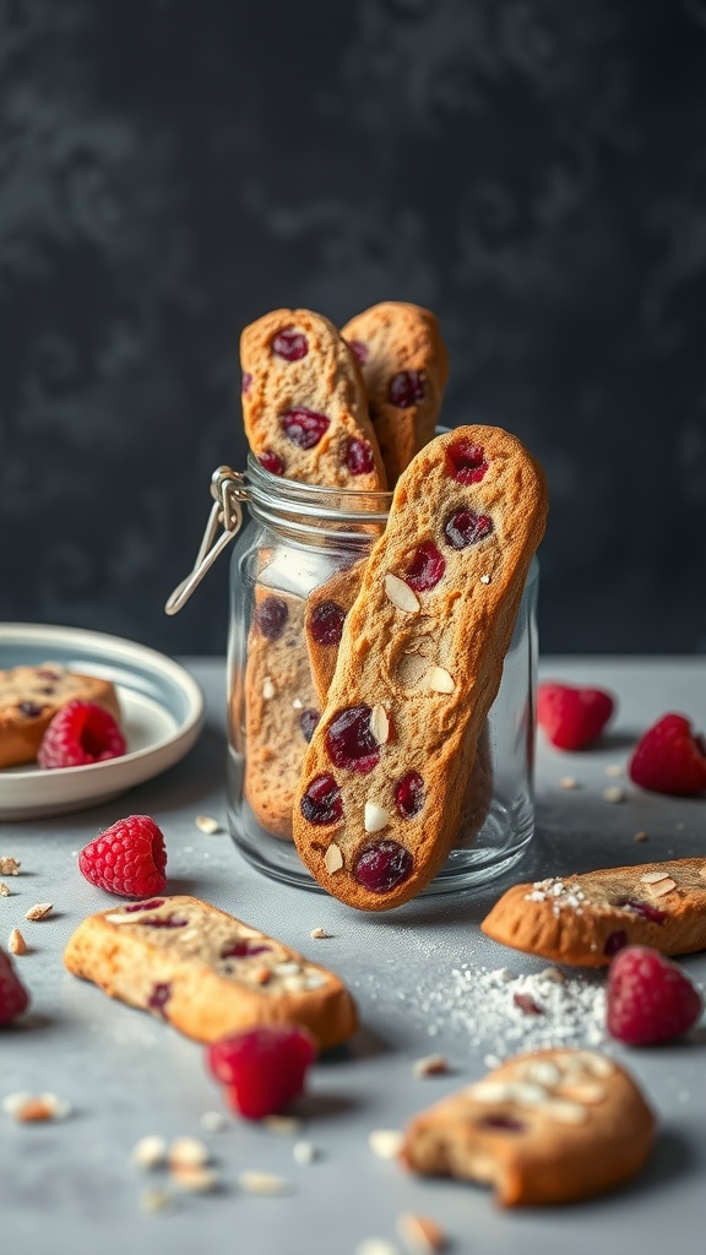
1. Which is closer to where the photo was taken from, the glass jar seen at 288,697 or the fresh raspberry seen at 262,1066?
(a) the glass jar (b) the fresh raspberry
b
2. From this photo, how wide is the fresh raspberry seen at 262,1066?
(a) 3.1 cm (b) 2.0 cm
b
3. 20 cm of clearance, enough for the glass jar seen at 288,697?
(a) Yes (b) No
a
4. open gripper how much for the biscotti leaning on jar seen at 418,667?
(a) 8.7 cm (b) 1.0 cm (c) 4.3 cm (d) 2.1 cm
c
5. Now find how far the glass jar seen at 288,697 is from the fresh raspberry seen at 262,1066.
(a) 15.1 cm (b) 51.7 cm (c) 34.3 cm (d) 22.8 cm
a
